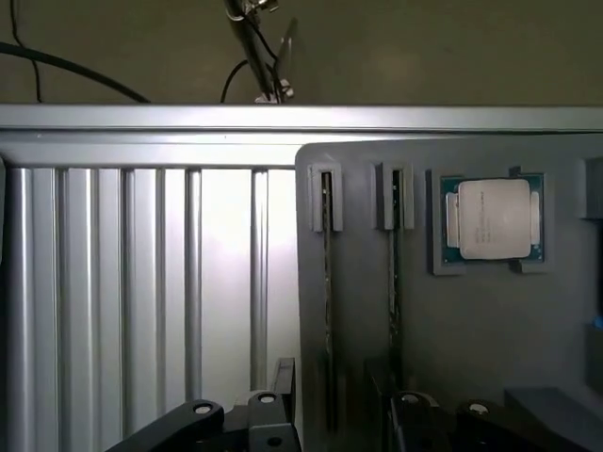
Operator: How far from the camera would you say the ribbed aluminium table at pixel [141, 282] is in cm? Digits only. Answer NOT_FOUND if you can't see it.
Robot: 22.3
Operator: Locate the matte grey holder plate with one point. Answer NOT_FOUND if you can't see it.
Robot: [470, 329]
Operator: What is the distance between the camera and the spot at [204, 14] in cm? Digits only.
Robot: 107.6
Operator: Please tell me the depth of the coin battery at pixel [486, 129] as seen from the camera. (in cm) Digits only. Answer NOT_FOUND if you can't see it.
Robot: NOT_FOUND
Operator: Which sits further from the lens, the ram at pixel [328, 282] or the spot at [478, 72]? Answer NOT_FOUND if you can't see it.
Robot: spot at [478, 72]
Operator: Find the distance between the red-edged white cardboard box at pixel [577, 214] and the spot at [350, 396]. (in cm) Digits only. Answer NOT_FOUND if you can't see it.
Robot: NOT_FOUND
